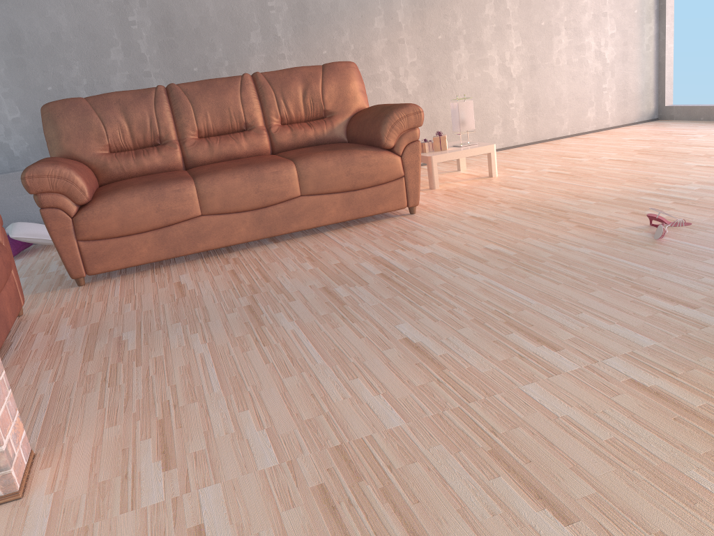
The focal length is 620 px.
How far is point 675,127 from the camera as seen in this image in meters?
5.69

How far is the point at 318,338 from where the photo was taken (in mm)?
2158

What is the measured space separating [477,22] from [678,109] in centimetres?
227

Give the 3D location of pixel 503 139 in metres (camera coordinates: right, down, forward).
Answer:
(1.37, -1.21, 5.81)

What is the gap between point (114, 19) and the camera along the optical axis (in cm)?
452

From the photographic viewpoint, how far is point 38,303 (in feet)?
10.0

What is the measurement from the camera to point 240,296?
2.72m

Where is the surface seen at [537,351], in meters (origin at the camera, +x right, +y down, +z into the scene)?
(0.54, 0.25, 1.84)

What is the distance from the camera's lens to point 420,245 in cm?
310

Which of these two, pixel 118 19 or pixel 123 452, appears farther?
pixel 118 19

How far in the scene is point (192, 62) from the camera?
4.76 meters

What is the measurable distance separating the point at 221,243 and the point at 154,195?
0.43 m

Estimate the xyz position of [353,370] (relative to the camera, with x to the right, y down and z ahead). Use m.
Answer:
(-0.01, 0.31, 1.88)

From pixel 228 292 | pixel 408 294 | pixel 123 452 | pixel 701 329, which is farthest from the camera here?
pixel 228 292

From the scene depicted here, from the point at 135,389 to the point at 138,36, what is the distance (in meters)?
3.50

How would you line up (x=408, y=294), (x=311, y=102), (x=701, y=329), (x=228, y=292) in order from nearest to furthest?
(x=701, y=329)
(x=408, y=294)
(x=228, y=292)
(x=311, y=102)

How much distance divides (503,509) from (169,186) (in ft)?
8.48

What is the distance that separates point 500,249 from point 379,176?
3.36ft

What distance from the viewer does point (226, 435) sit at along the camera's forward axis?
5.34 feet

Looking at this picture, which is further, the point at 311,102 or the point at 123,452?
the point at 311,102

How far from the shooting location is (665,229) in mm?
2670

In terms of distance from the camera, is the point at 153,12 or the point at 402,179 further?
the point at 153,12

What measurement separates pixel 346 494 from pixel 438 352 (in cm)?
69
